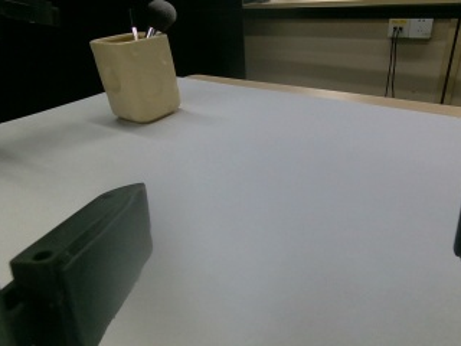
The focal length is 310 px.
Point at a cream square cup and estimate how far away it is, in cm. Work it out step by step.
Location: (134, 62)
Endpoints: (104, 85), (172, 68)
Span in pixels = √((172 − 104)² + (85 − 68)²) = 70 px
Physical span ≈ 9.6 cm
Distance = focal length × physical span / span in pixels = 310 × 9.6 / 70 = 42.5 cm
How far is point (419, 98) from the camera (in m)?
1.42
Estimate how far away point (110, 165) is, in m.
0.34
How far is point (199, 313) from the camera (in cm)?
17.8
